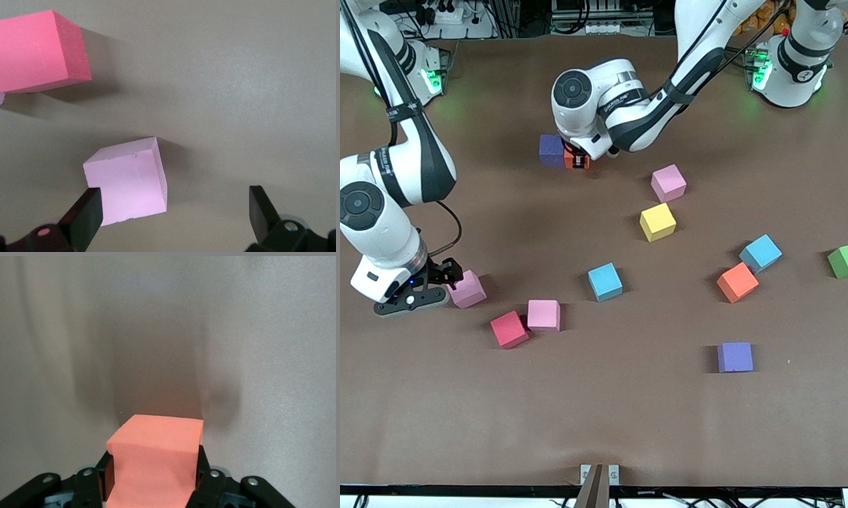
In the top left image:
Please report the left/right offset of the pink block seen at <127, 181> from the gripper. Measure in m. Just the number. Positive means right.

-0.046

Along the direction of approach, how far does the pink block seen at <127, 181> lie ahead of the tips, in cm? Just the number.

5.5

